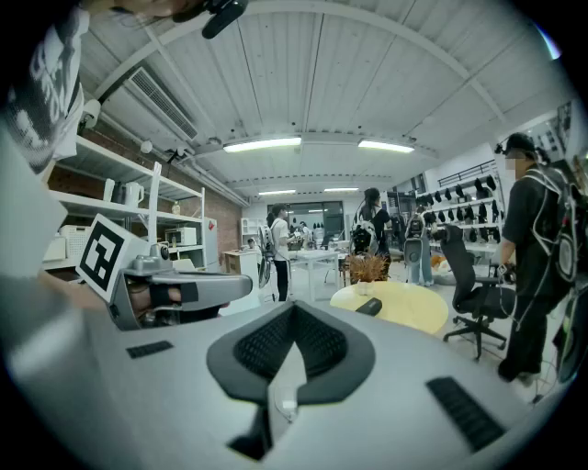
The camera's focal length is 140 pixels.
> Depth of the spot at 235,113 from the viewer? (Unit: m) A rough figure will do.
roughly 1.56 meters
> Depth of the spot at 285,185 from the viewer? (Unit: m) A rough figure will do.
roughly 4.44 meters
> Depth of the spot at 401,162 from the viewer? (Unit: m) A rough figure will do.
roughly 3.08 meters
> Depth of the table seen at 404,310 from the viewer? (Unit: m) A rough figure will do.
roughly 0.47 meters
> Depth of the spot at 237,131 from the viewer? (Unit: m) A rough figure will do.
roughly 1.97 meters
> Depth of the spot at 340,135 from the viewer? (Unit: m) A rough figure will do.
roughly 2.17 meters
